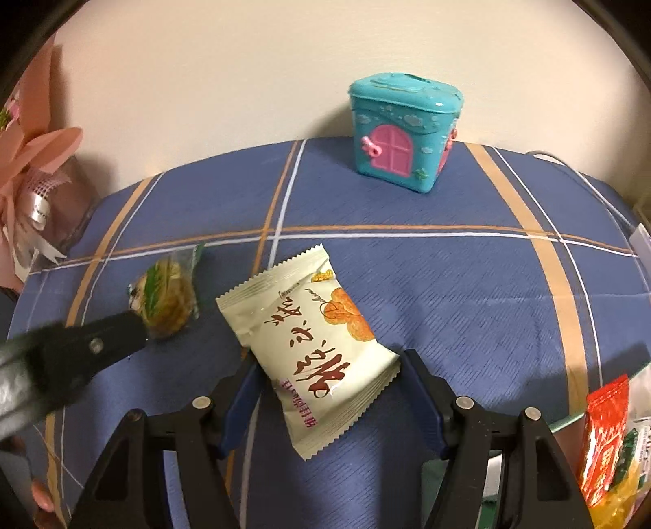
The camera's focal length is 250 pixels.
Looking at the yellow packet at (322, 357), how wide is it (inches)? 1.9
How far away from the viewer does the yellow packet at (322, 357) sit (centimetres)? 10.0
